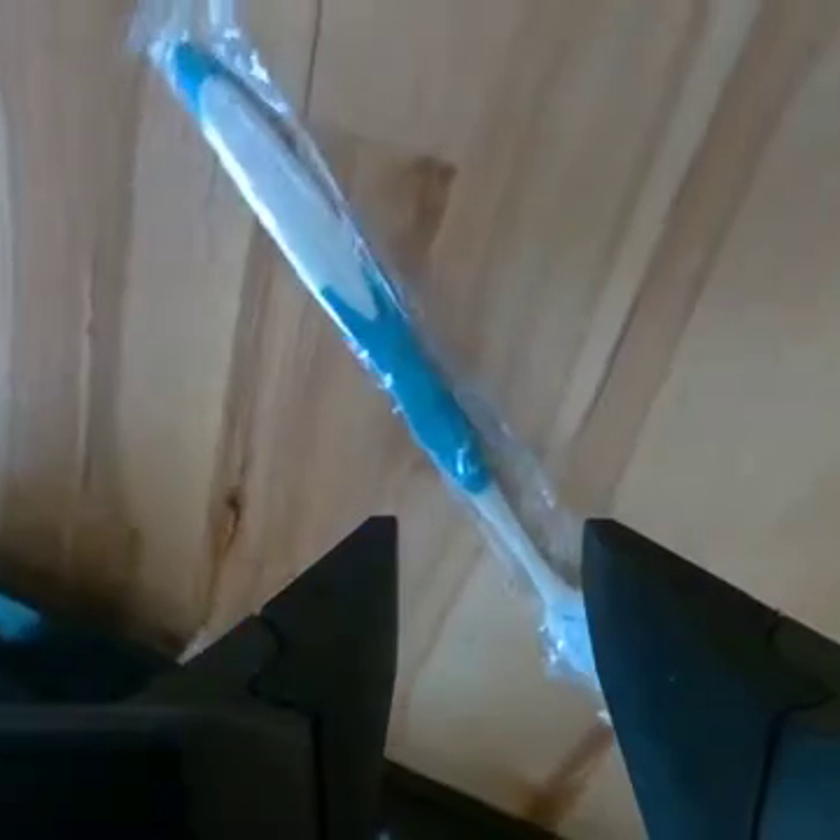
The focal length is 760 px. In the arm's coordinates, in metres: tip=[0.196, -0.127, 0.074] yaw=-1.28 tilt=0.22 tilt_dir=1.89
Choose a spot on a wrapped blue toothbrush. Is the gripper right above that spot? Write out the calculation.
Wrapped blue toothbrush: at (360, 327)
Where the gripper would land: (526, 403)
Gap right in the picture ≈ -0.038 m
Gap up in the picture ≈ 0.017 m
Picture right, in the arm's axes = (cos(yaw), sin(yaw)) = (cos(-1.28), sin(-1.28)) = (0.287, -0.958)
Picture up, in the arm's axes = (-sin(yaw), cos(yaw)) = (0.958, 0.287)
Move = gap right * picture right + gap up * picture up = -0.038 * (0.287, -0.958) + 0.017 * (0.958, 0.287) = (0.005, 0.041) m
Target = tip + move = (0.196, -0.127) + (0.005, 0.041) = (0.201, -0.086) m
Distance to move = sqrt(0.005^2 + 0.041^2) = 0.041 m
Lined up (within 0.02 m)? 0.041 >= 0.02, so no
